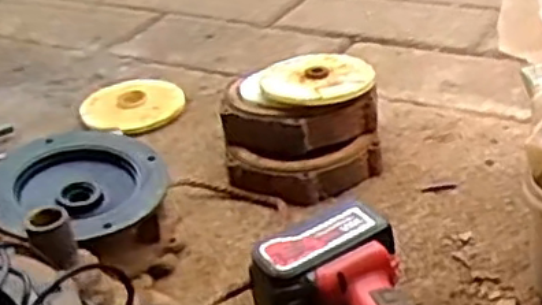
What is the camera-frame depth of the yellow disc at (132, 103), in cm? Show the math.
Edge pixels: (78, 115), (186, 100)
True size parallel to the image plane ≈ 12.3 cm
Apparent size = √((186 - 78)² + (115 - 100)²) = 109 px
Focal length ≈ 820 px
Distance = focal length · true size / apparent size = 820 · 12.3 / 109 = 92.5 cm
